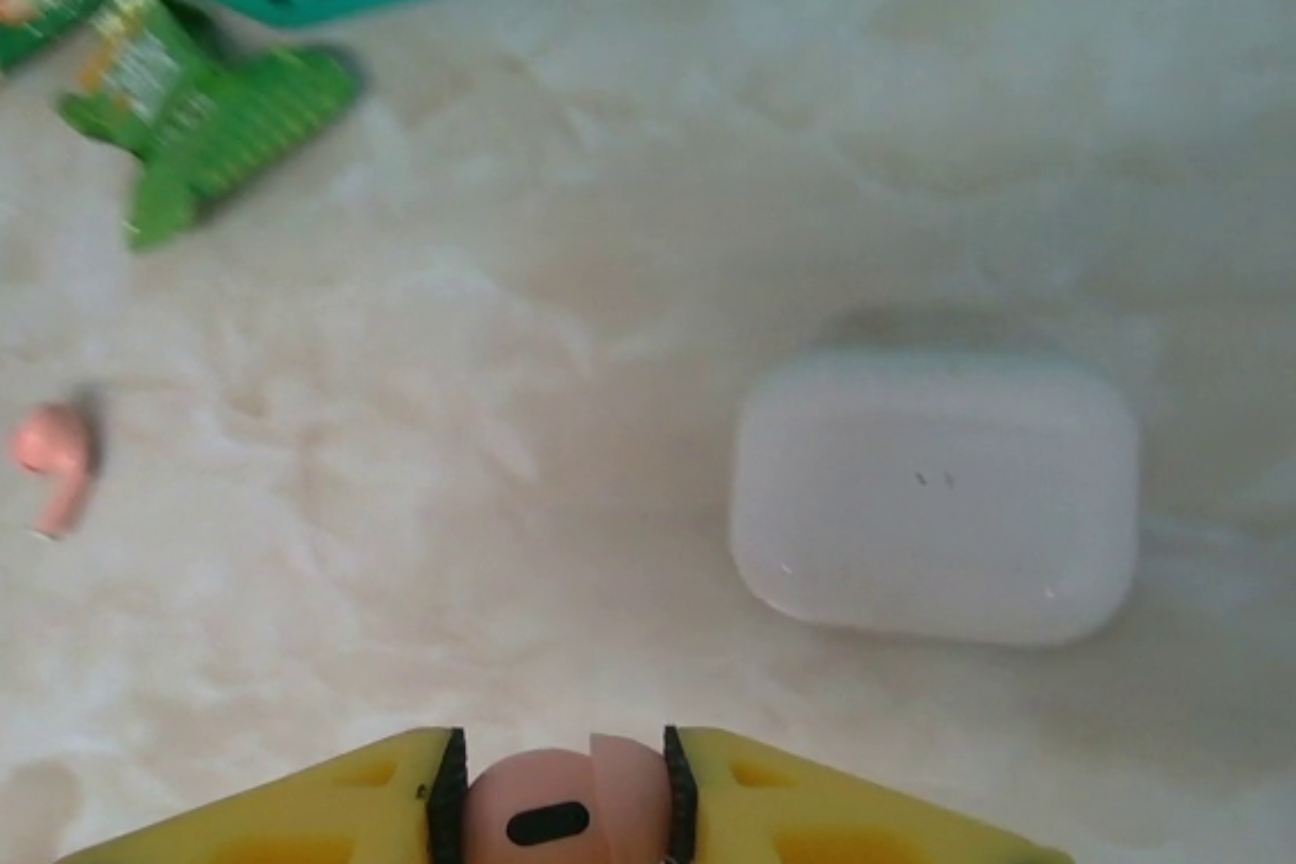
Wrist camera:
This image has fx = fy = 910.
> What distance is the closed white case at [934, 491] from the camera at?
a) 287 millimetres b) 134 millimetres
b)
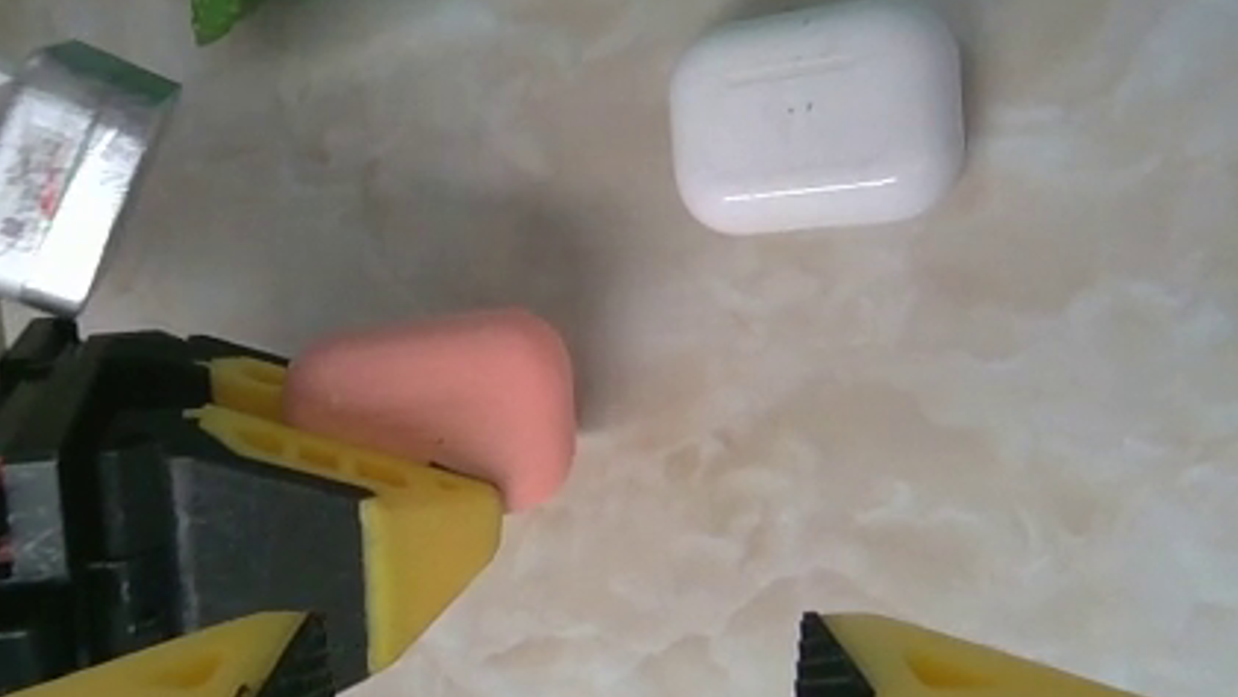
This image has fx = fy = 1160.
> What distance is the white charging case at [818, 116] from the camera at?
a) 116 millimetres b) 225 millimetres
b)
